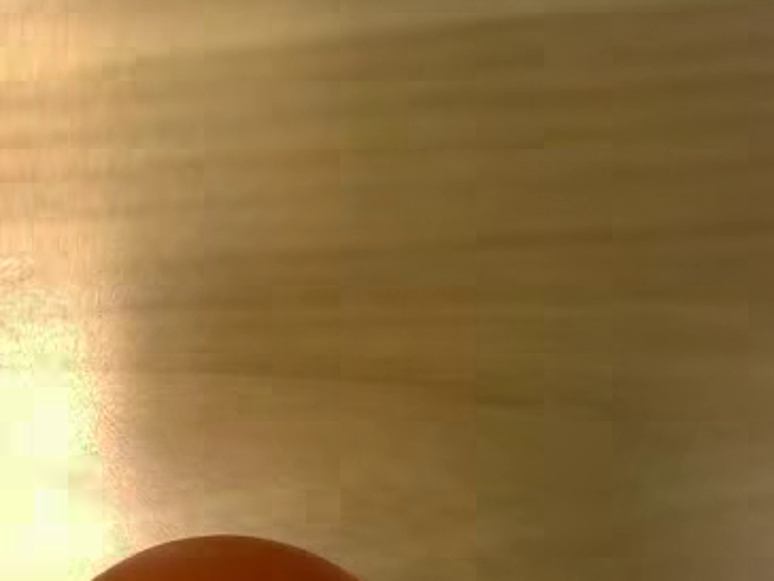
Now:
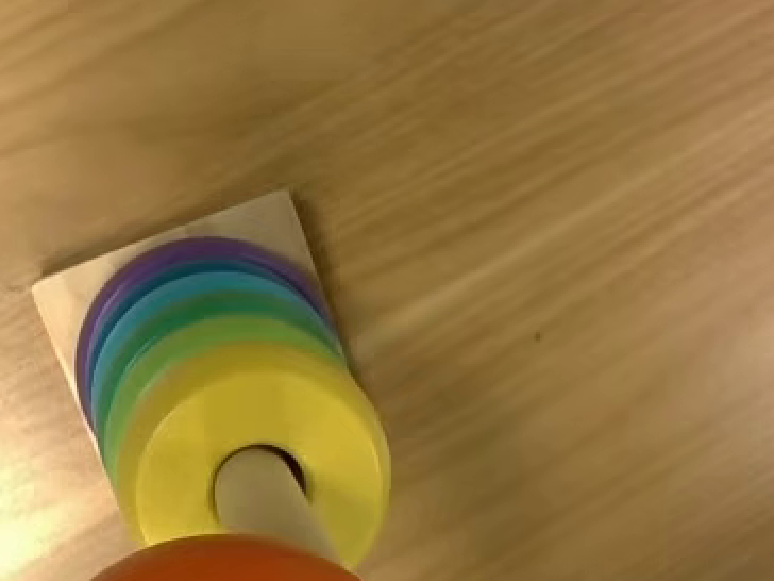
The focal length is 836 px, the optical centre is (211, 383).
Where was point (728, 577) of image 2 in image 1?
out of view
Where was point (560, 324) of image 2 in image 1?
out of view
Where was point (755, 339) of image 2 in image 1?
out of view
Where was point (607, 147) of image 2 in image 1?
out of view
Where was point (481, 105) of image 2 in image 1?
out of view
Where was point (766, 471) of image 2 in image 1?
out of view
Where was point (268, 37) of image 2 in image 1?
out of view
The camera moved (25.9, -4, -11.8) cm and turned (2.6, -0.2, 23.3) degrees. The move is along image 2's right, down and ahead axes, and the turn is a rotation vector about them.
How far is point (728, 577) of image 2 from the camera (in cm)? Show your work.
Match in image 1: out of view, so can't triangulate
Depth ≈ 31.2 cm
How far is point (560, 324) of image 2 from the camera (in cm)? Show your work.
Match in image 1: out of view, so can't triangulate
Depth ≈ 28.8 cm
